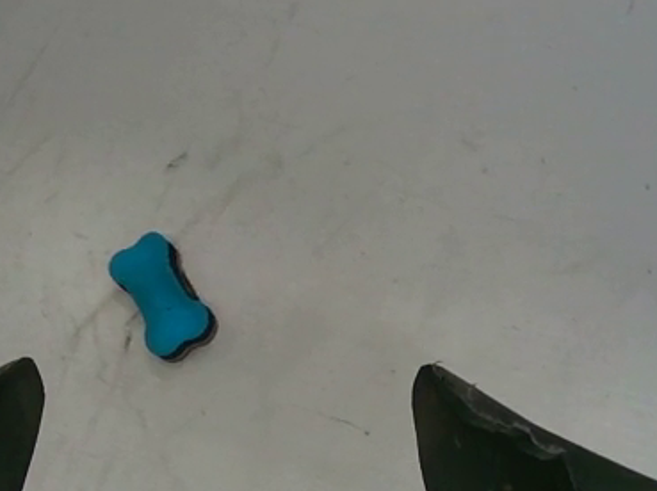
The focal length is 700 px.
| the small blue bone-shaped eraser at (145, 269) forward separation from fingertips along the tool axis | 0.184 meters |
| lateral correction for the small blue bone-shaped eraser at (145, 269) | left |
